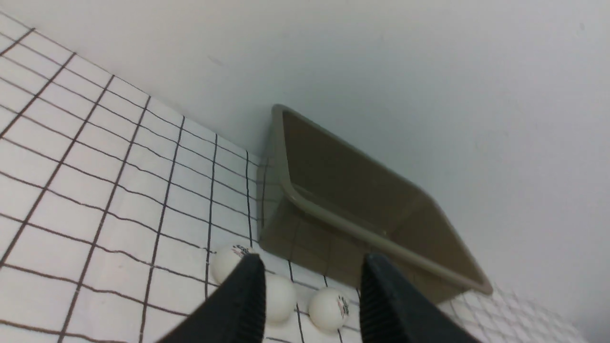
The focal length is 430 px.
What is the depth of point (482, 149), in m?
0.639
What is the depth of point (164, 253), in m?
0.363
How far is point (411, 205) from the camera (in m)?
0.658
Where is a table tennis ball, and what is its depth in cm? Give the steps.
Pixel: (329, 304)
Opposite edges: (308, 309), (349, 309)
Size in pixels = 349 - 308 = 41 px
Actual size: about 3.7 cm
Distance from the camera = focal length * actual size / size in pixels = 430 * 3.7 / 41 = 38.8 cm
